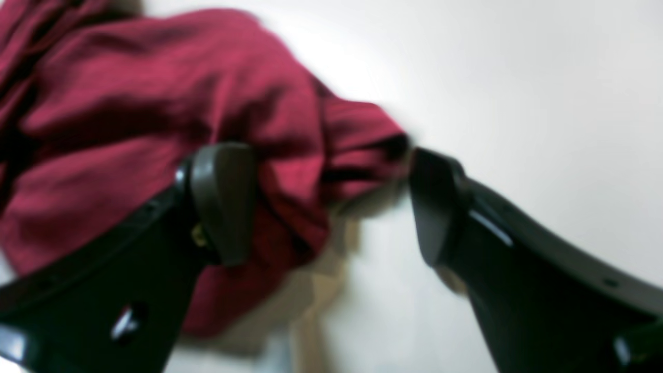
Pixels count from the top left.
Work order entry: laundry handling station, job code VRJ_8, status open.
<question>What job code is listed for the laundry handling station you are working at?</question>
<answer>The job code listed is VRJ_8.</answer>
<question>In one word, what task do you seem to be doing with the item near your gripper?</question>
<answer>Folding</answer>
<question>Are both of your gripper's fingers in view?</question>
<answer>Yes, both are visible.</answer>
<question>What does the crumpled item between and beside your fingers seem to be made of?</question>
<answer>Woven or knit cloth</answer>
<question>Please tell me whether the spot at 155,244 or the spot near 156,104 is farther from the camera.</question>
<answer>spot near 156,104</answer>
